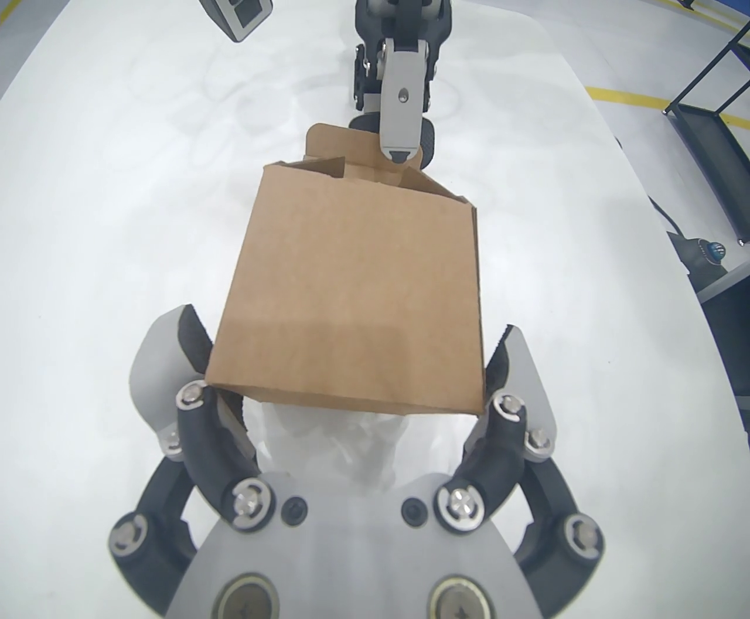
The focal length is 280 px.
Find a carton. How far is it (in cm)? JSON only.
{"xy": [356, 293], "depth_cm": 9.0}
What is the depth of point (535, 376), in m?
0.093
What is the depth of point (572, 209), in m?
0.230
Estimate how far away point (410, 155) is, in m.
0.142
